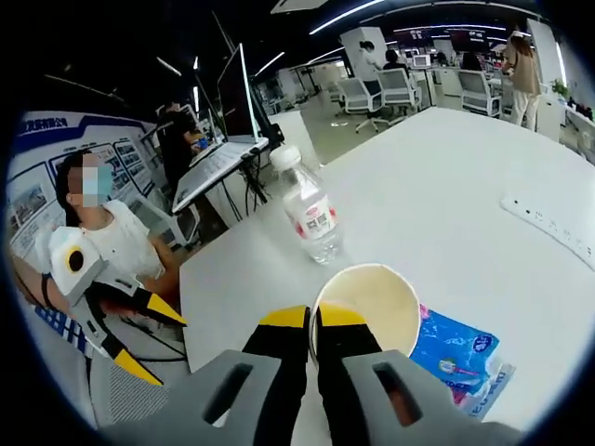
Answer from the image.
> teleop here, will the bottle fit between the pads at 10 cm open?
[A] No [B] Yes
B
